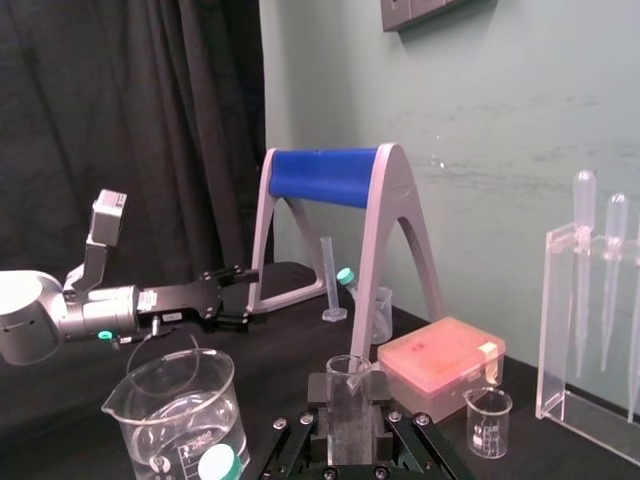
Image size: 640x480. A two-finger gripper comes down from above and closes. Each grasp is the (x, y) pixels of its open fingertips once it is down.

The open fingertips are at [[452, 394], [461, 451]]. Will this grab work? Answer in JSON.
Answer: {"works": false, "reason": "slips"}

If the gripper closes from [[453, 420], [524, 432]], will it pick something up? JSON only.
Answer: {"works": true}

